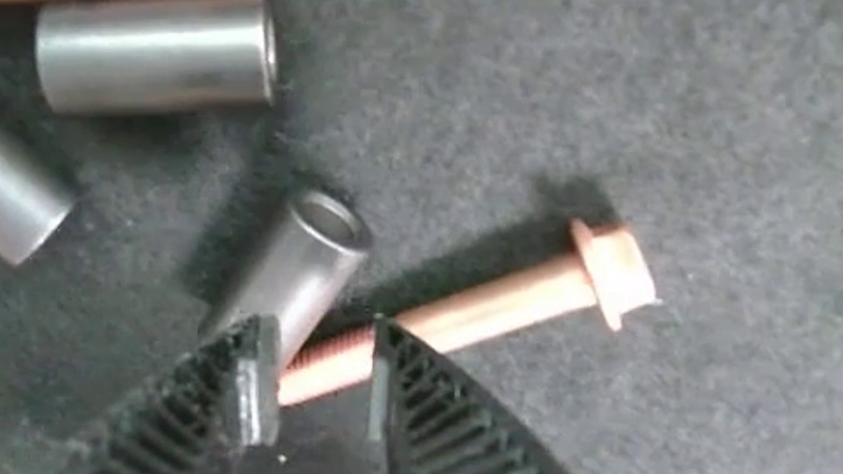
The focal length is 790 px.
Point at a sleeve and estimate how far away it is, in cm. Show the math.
Location: (301, 261)
Opposite edges: (249, 251), (330, 309)
Size in pixels = √((330 − 249)² + (309 − 251)²) = 100 px
True size ≈ 1.8 cm
Depth = focal length × true size / size in pixels = 790 × 1.8 / 100 = 14.2 cm
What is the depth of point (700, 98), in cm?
13.6
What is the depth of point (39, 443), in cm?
17.1
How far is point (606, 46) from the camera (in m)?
0.131
